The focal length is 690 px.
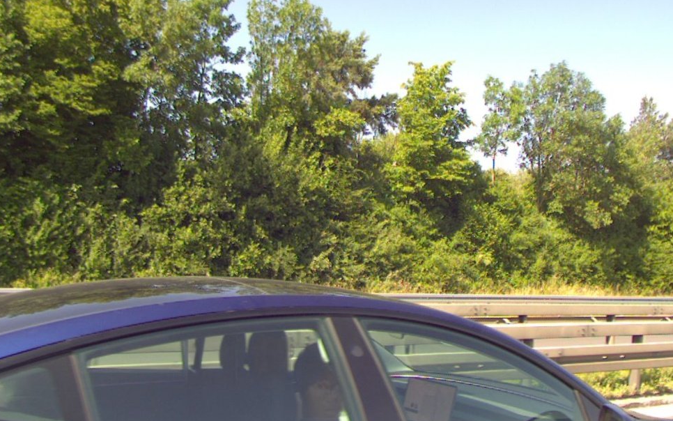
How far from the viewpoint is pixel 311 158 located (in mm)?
30064

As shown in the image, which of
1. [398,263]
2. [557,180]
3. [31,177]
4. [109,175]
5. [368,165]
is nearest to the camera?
[31,177]

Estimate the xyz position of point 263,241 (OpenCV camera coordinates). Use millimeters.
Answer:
(-2812, 1161, 26311)

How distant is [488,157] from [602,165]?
6.27 m

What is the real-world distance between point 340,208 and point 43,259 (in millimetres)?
12413

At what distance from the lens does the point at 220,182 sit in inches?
1006

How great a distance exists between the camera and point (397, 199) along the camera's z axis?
32117 millimetres

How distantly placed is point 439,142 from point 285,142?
28.1 ft

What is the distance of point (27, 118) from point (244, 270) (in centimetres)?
904

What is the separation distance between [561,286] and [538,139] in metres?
9.86

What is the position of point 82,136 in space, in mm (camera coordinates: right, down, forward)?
(-9298, -2556, 25065)

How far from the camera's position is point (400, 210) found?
104ft

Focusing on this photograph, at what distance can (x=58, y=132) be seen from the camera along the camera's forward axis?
23453 millimetres

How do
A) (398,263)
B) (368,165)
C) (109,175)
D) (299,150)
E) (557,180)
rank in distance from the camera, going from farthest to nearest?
1. (557,180)
2. (368,165)
3. (398,263)
4. (299,150)
5. (109,175)

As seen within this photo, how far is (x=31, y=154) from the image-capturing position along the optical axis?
24.7 meters

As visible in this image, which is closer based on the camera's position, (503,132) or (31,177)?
(31,177)

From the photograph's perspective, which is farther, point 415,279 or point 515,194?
point 515,194

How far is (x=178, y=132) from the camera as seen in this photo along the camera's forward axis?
26.5 meters

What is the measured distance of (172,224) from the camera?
81.4 ft

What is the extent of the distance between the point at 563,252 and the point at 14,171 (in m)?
26.7

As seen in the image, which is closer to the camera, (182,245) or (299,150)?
(182,245)

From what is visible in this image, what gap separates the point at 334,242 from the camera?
28840 mm

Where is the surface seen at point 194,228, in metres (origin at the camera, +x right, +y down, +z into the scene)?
(-5.14, 0.65, 24.61)
